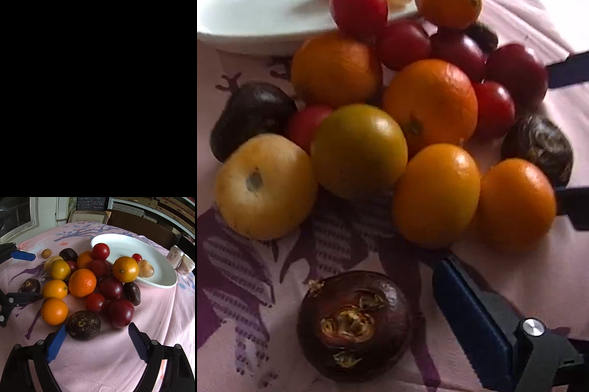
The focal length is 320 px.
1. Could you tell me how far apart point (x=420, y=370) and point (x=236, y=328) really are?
7.5 centimeters
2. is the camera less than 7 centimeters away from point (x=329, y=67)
no
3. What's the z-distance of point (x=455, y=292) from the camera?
10.2 centimeters
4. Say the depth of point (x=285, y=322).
11.5 centimeters
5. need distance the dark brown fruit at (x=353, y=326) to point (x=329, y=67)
10.7 centimeters
